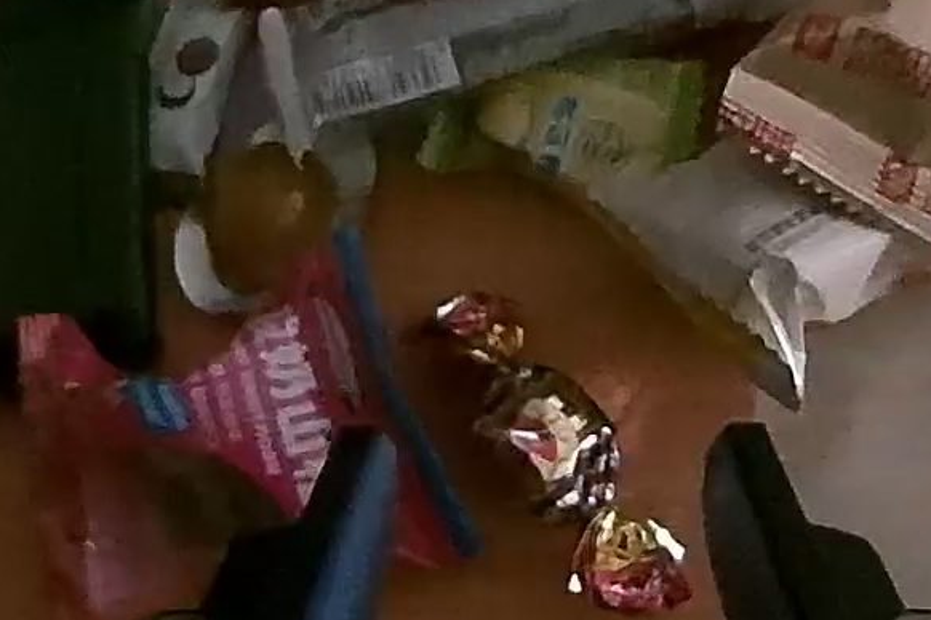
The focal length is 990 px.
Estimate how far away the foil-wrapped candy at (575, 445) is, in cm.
15.3
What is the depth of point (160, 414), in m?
0.141
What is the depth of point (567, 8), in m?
0.167
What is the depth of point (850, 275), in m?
0.139
